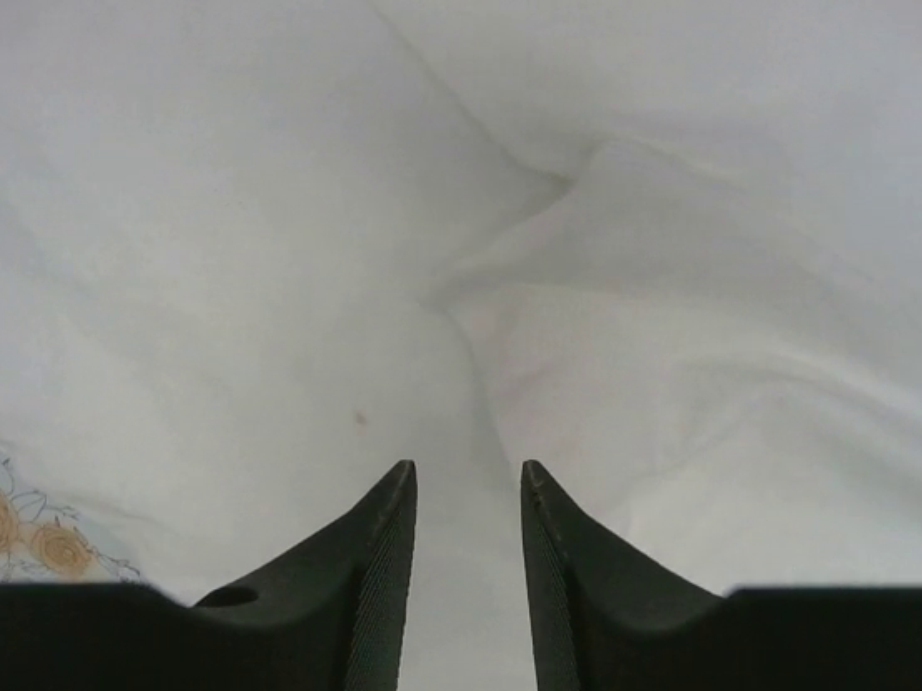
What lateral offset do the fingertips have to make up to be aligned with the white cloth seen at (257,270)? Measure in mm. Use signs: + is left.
73
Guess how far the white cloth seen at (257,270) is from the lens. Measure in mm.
222
